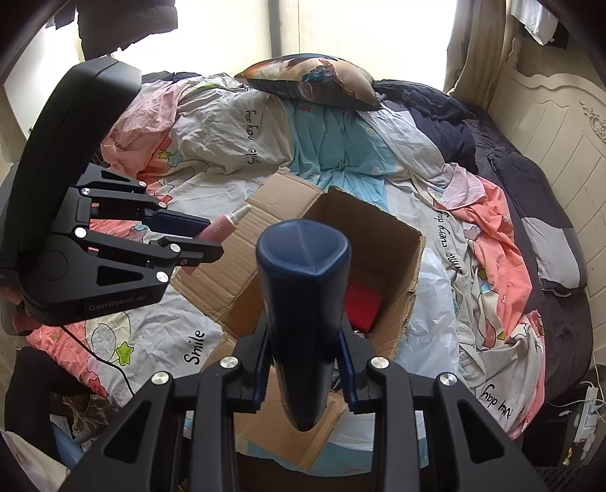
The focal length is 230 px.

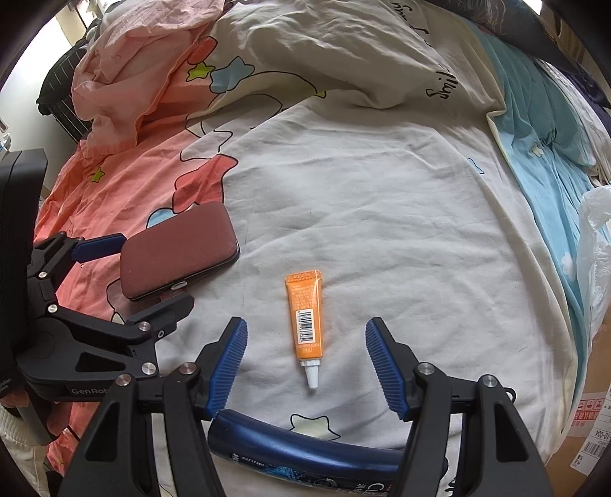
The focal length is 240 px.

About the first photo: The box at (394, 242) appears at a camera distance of 342 millimeters.
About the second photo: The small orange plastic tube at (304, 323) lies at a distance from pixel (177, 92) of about 328 millimeters.
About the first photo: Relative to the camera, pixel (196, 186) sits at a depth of 573 millimeters.
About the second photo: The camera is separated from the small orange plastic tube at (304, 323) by 141 millimeters.
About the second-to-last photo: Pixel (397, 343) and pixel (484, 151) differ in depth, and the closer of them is pixel (397, 343).
